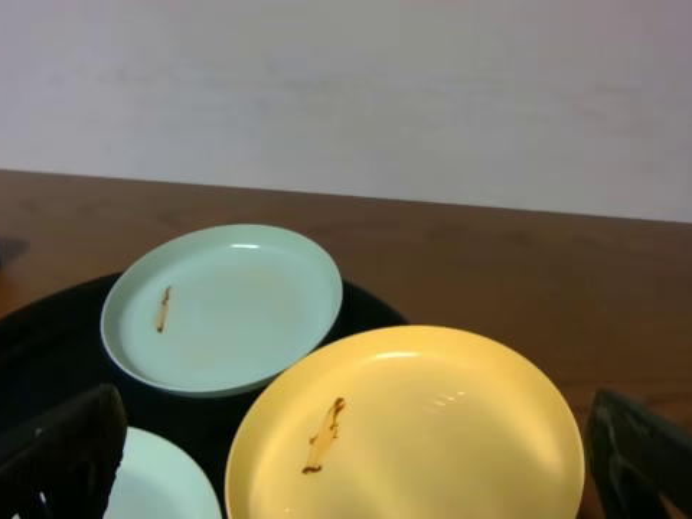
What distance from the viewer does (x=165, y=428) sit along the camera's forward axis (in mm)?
296

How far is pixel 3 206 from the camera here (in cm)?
59.7

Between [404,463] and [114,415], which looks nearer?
[114,415]

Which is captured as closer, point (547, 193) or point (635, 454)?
point (635, 454)

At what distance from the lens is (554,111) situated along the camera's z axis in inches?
20.62

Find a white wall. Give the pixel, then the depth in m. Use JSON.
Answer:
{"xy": [353, 87], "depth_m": 0.554}

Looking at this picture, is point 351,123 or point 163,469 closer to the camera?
point 163,469

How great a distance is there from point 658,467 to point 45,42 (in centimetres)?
75.4

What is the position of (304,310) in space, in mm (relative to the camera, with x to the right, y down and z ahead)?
(-33, 41, 379)

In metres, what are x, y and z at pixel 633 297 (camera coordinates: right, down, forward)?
(0.258, 0.034, 0.415)

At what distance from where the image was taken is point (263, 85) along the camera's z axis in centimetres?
57.4

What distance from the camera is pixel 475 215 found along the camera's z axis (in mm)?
563

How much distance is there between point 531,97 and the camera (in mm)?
521

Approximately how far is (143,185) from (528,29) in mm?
523

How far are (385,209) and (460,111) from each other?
14.4 centimetres

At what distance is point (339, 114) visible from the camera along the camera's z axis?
1.879 feet

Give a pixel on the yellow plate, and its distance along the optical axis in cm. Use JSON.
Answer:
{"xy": [440, 434], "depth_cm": 27.7}

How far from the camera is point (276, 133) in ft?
1.969

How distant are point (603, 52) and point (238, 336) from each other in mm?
468
